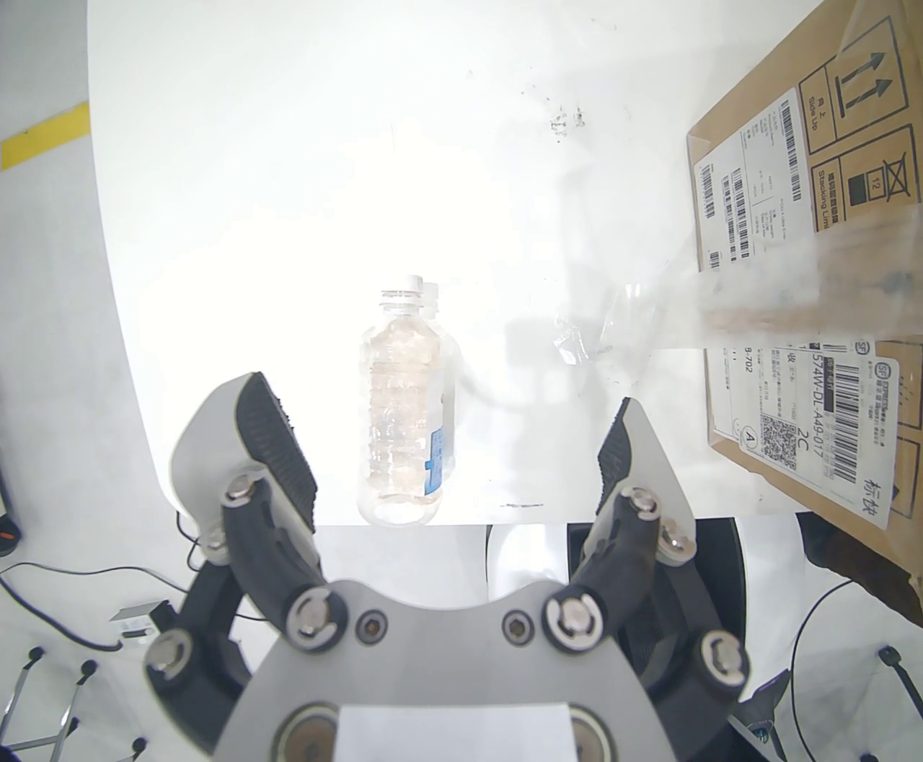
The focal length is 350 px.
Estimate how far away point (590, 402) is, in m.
0.278
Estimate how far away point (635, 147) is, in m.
0.240
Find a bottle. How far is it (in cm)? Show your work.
Pixel: (402, 353)
Opposite edges: (399, 525), (404, 278)
Apparent size = sqrt((404 - 399)**2 + (525 - 278)**2) = 247 px
Real size ~ 17.3 cm
Distance = focal length * real size / apparent size = 350 * 17.3 / 247 = 24.5 cm
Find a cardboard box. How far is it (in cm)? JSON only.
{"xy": [812, 173], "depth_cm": 14.3}
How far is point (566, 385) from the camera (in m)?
0.278
